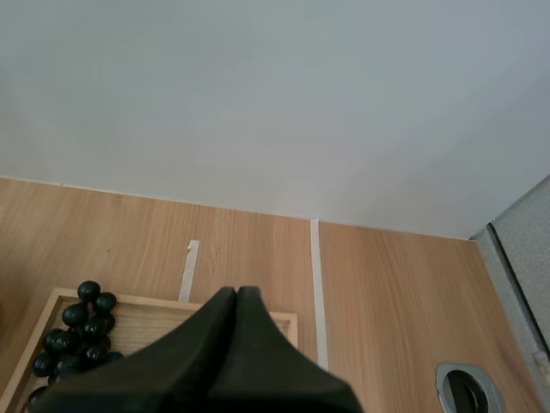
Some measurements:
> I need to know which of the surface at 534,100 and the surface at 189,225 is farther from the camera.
The surface at 189,225.
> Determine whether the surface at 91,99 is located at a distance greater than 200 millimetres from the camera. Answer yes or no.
Yes.
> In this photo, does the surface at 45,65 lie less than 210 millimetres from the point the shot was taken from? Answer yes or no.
No.
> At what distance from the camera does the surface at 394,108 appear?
About 337 millimetres.
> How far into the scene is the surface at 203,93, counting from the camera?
About 327 millimetres.
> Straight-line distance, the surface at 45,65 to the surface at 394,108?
About 337 millimetres.
